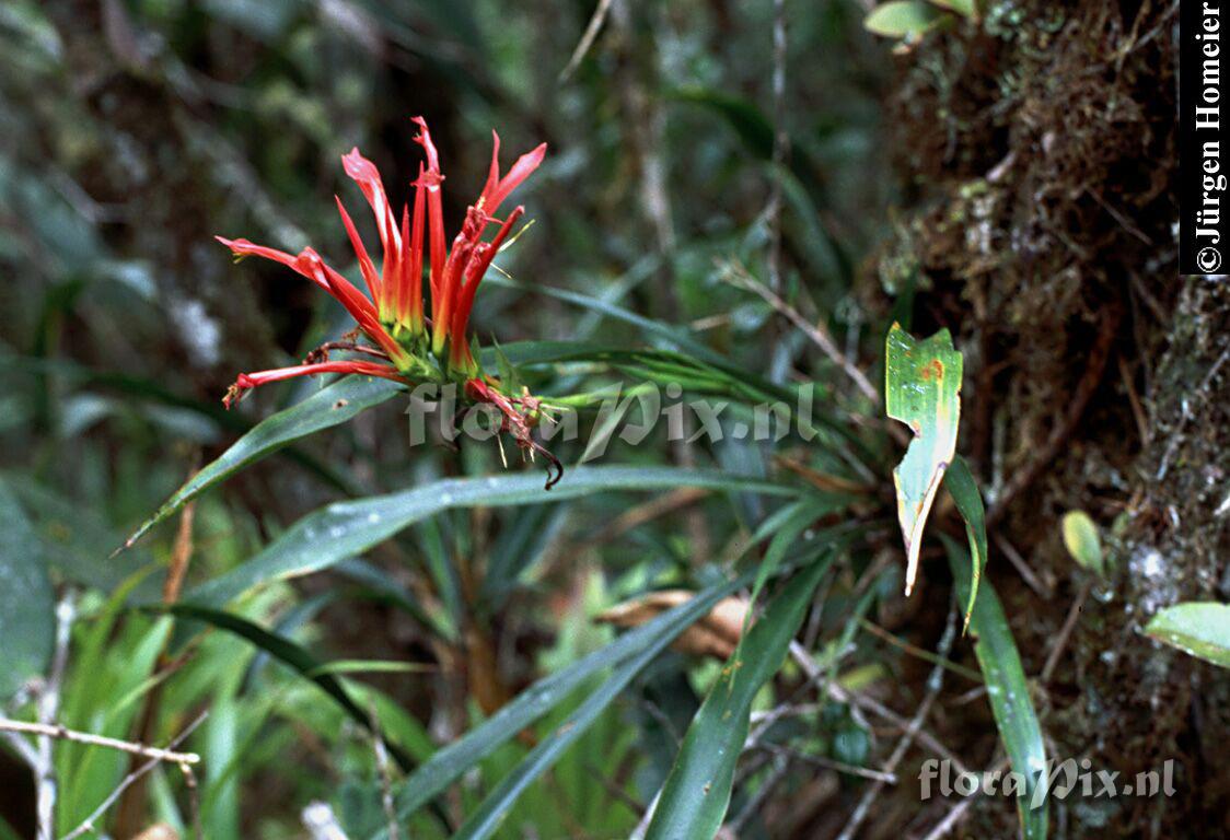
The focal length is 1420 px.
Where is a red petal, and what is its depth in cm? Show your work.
Location: (432, 206)
Endpoints: (425, 119), (434, 304)
Size in the image = sqrt((434 - 425)^2 + (304 - 119)^2) = 185 px
Actual size ≈ 9.3 cm
Distance from the camera = focal length * actual size / size in the image = 1420 * 9.3 / 185 = 71.4 cm
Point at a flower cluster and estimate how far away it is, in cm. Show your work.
Location: (405, 287)
Endpoints: (386, 375), (494, 131)
Size in the image = sqrt((494 - 386)^2 + (375 - 131)^2) = 267 px
Actual size ≈ 13.3 cm
Distance from the camera = focal length * actual size / size in the image = 1420 * 13.3 / 267 = 70.7 cm
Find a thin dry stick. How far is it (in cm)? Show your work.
Location: (869, 708)
Endpoints: (790, 654), (964, 765)
Size in the image = sqrt((964 - 790)^2 + (765 - 654)^2) = 206 px
Actual size ≈ 14.0 cm
Distance from the camera = focal length * actual size / size in the image = 1420 * 14.0 / 206 = 96.5 cm
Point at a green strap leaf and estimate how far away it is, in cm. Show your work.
Location: (429, 501)
Endpoints: (188, 599), (793, 491)
Size in the image = sqrt((793 - 188)^2 + (599 - 491)^2) = 615 px
Actual size ≈ 41.4 cm
Distance from the camera = focal length * actual size / size in the image = 1420 * 41.4 / 615 = 95.6 cm
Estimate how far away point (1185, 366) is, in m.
0.844
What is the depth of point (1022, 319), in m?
0.904
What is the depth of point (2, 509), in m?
1.063
